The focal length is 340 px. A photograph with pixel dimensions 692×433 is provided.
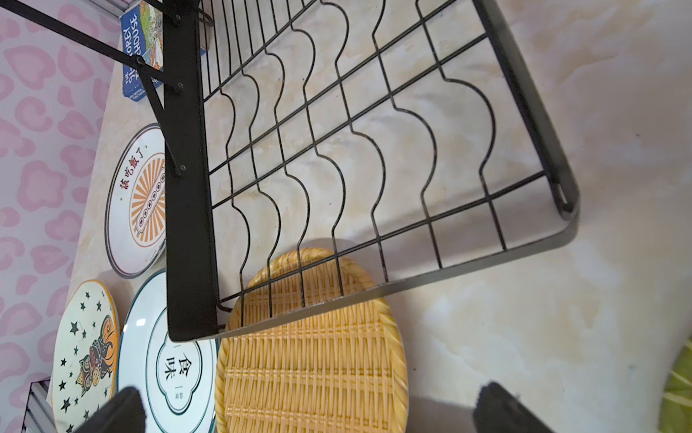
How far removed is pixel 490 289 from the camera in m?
0.22

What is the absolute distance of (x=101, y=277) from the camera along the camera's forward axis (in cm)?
50.4

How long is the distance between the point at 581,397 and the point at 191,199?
0.32 m

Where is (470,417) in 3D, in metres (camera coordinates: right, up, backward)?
(0.072, -0.113, -0.216)

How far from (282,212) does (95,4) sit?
26.96 inches

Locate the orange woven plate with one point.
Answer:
(312, 315)

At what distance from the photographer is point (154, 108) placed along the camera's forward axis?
314mm

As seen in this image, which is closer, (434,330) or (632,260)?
(632,260)

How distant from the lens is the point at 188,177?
1.068ft

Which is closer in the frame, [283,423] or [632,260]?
[632,260]

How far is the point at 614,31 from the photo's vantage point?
20.8 centimetres

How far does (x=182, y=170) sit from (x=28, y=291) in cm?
54.3

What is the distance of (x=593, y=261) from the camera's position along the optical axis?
0.20 meters

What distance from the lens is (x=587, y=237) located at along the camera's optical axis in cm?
20.0

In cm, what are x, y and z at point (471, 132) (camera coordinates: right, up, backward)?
(8.1, 5.2, -23.6)

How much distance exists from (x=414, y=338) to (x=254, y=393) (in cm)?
14.5

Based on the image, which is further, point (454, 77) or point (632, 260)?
point (454, 77)

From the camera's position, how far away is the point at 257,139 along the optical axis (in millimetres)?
333
